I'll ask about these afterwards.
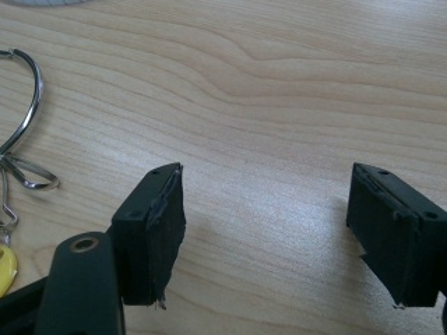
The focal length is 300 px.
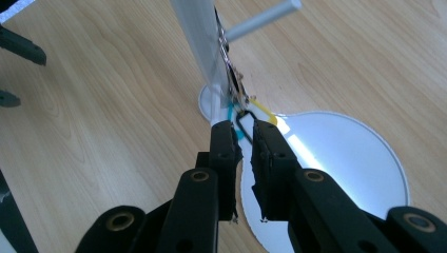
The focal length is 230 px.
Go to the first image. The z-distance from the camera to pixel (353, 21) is 152 mm.
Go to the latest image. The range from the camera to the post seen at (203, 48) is 141 mm.
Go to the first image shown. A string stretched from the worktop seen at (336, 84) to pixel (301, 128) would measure 29 mm.
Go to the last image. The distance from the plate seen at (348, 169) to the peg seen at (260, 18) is 194 mm.
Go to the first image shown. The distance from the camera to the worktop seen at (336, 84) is 137 mm.
